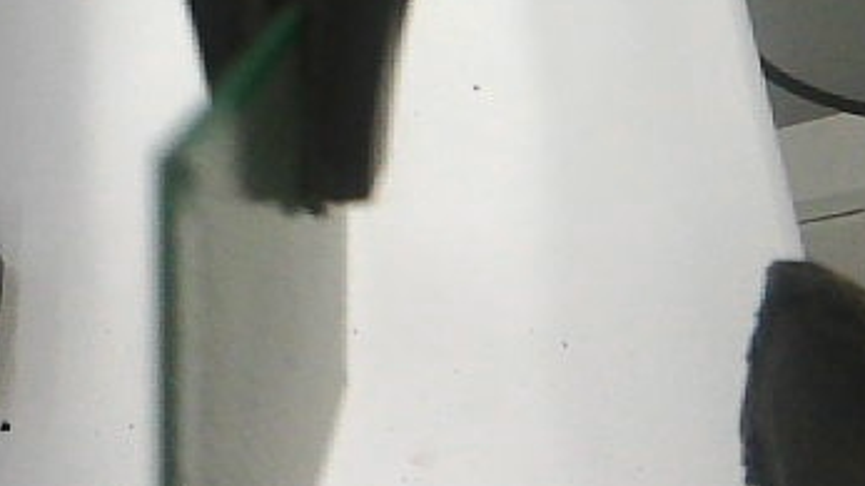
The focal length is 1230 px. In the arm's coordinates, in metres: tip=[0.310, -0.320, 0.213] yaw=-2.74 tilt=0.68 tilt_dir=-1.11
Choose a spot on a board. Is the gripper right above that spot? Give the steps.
Board: at (243, 449)
Where the gripper would land: (291, 423)
Gap right in the picture ≈ -0.003 m
Gap up in the picture ≈ -0.003 m
Picture right, in the arm's axes = (cos(yaw), sin(yaw)) = (cos(-2.74), sin(-2.74)) = (-0.920, -0.391)
Picture up, in the arm's axes = (-sin(yaw), cos(yaw)) = (0.391, -0.920)
Move = gap right × picture right + gap up × picture up = -0.003 × (-0.920, -0.391) + (-0.003) × (0.391, -0.920) = (0.002, 0.004) m
Goal = tip + move = (0.310, -0.320) + (0.002, 0.004) = (0.312, -0.316) m
Length of the move = √(0.002² + 0.004²) = 0.004 m
Lined up (within 0.02 m)? 0.004 < 0.02, so yes
